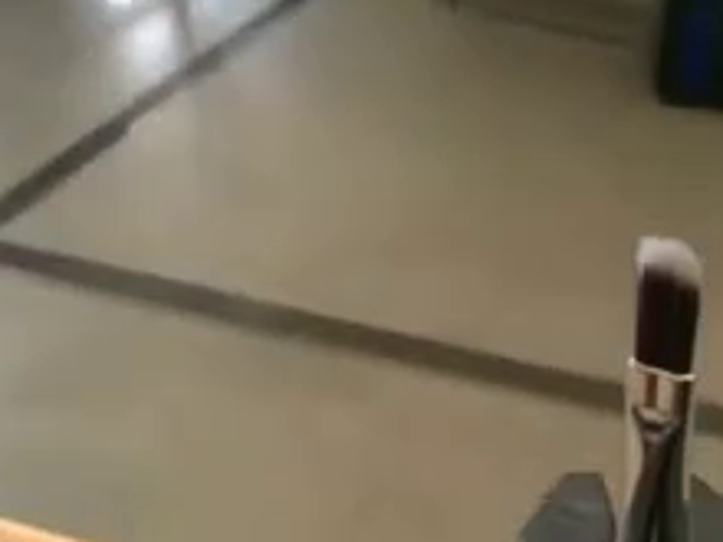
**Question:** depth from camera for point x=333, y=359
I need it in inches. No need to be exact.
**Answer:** 69in

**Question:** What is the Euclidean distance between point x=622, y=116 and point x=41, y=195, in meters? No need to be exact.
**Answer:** 1.24m

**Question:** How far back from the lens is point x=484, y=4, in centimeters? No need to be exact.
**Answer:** 294cm

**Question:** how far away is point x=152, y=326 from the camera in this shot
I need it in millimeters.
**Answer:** 1850mm

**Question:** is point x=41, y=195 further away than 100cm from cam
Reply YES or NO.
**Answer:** YES

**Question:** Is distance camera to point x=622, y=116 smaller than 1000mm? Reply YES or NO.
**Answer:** NO

